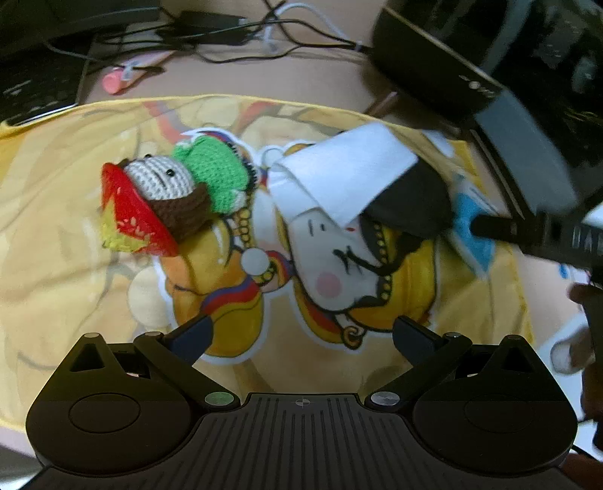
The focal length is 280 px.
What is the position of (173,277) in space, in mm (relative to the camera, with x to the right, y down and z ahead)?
(-90, 20, 183)

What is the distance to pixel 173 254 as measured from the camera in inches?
6.45

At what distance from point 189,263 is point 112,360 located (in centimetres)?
13.0

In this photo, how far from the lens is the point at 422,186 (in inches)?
9.69

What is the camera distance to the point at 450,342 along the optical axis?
85 mm

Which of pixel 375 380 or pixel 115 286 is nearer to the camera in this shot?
pixel 115 286

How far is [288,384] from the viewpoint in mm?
175

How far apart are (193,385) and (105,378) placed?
0.084 feet

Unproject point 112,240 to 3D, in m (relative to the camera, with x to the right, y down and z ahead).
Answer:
(-0.113, -0.005, 0.142)

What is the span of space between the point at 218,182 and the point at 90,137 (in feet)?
0.553

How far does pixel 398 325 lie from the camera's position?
12.4 cm

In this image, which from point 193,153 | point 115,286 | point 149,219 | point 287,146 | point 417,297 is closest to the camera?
point 149,219

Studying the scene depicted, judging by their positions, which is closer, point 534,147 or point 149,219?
point 149,219

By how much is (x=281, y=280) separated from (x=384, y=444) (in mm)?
166

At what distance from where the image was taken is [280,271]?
210 mm

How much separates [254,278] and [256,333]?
40mm

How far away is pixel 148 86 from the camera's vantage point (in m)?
0.263

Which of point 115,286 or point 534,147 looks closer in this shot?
point 115,286

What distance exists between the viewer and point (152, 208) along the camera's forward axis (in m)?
0.137

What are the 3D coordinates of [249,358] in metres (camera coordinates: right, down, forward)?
(-0.035, 0.073, 0.176)

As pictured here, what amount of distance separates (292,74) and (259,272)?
0.301 meters

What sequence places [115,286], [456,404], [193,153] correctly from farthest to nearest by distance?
[193,153], [115,286], [456,404]

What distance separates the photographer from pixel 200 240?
0.661ft
